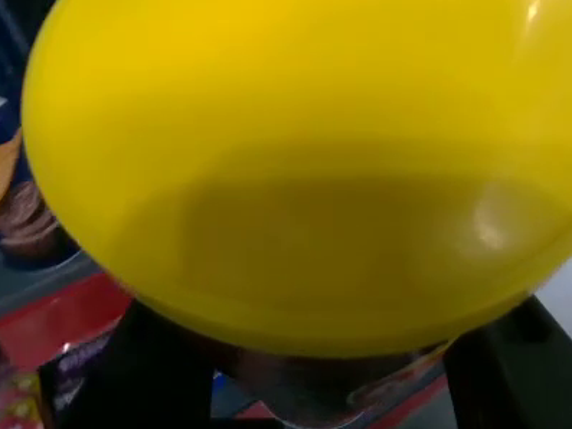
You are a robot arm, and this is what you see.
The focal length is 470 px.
Point <18, 0> appears at a camera distance of 44.0 cm.
Point <5, 182> appears at a camera distance of 23.7 cm.
Point <43, 382> appears at a camera distance of 64.2 cm.
